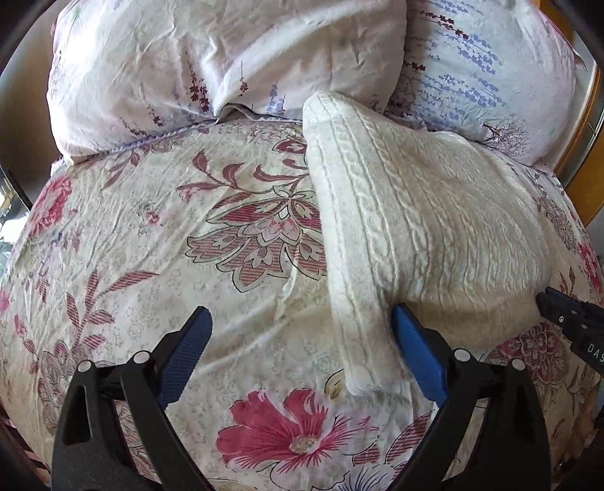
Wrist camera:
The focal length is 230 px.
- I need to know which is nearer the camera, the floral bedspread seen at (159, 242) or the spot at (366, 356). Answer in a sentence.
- That would be the spot at (366, 356).
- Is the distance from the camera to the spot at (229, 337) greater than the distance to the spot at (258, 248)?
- no
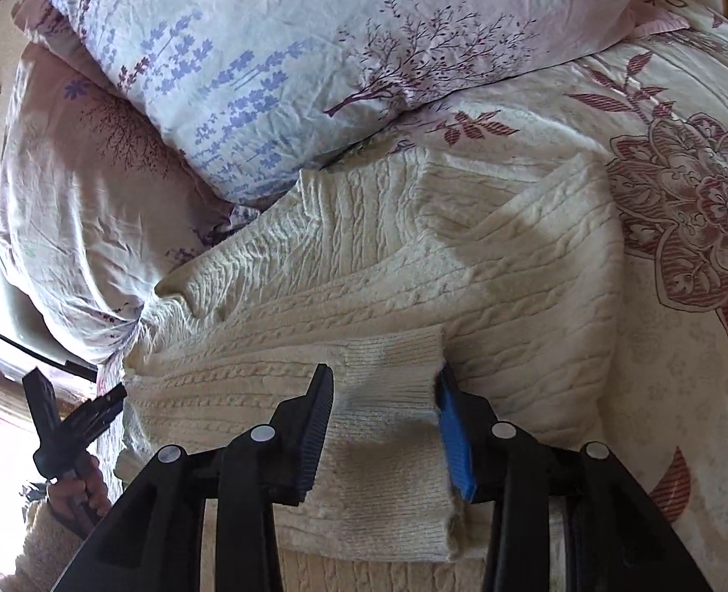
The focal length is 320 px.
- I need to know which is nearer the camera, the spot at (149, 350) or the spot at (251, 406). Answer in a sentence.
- That would be the spot at (251, 406).
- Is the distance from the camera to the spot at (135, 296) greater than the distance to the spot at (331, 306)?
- yes
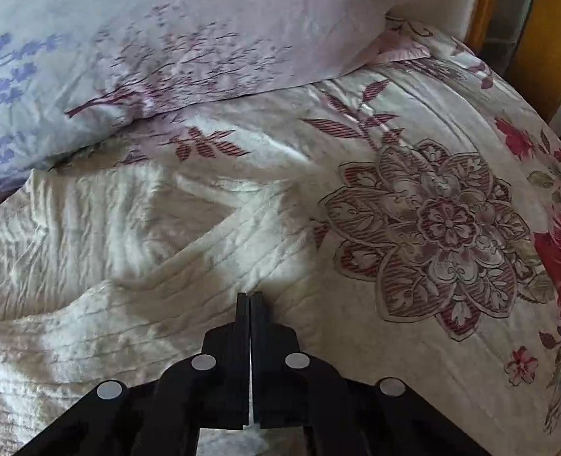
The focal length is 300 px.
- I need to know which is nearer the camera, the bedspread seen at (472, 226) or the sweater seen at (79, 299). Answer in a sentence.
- That would be the sweater.
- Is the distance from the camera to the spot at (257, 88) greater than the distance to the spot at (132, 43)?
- yes
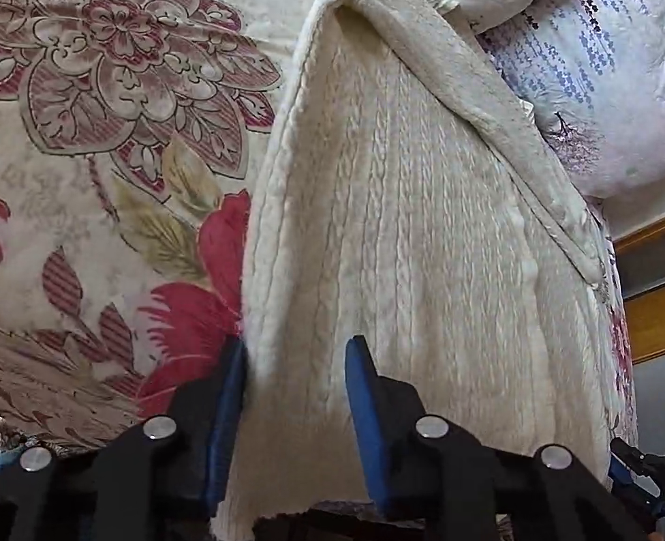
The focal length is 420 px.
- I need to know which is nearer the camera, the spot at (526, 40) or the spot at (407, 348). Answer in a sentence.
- That would be the spot at (407, 348).
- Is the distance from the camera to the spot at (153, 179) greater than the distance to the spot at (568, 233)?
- no
